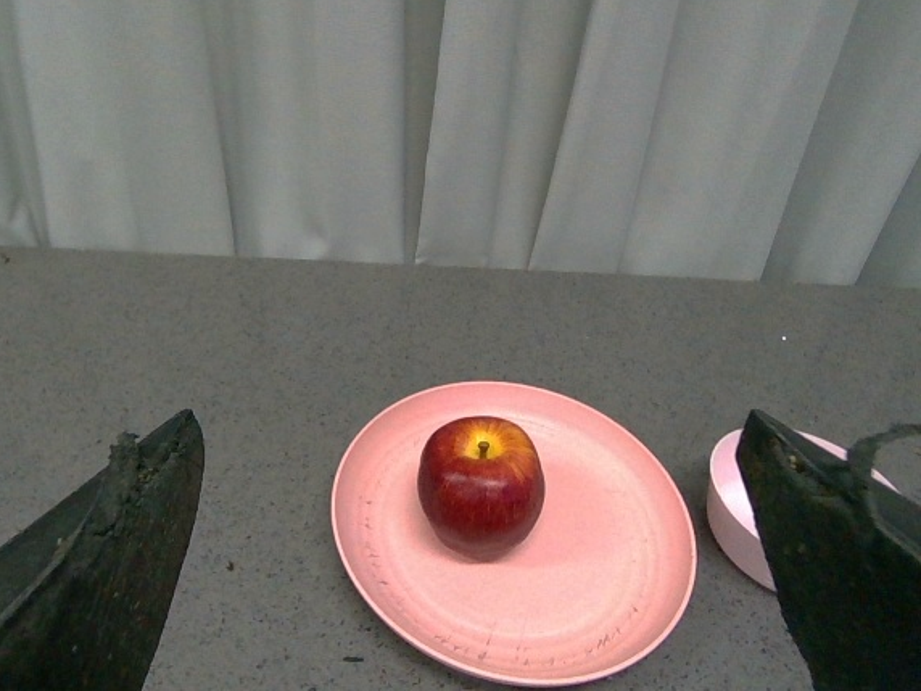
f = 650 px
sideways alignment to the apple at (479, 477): 3.3 cm right.
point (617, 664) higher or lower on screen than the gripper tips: Lower.
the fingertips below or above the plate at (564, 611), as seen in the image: Above.
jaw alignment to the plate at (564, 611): 8.4 cm right and 27.2 cm down.
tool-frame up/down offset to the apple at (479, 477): 19.8 cm down.
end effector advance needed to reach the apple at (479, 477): 19.3 cm.
